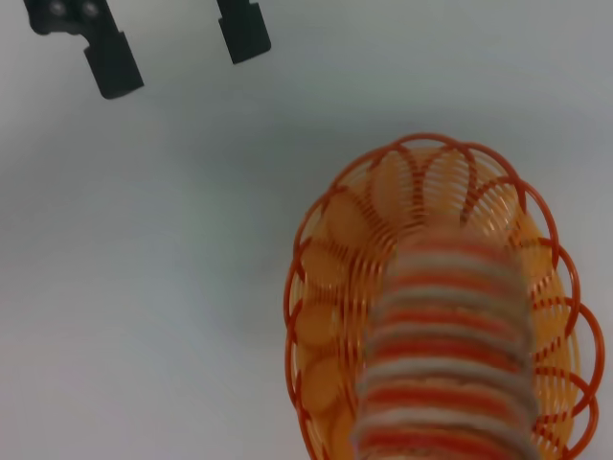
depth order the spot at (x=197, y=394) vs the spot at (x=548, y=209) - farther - the spot at (x=548, y=209)
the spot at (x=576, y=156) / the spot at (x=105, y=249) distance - 10.4 inches
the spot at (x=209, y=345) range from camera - 11.1 inches
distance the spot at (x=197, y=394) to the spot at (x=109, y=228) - 3.8 inches
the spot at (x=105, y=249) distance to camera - 11.6 inches
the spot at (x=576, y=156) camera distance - 13.2 inches
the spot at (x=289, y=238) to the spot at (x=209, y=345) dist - 2.7 inches
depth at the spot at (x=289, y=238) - 12.0 inches
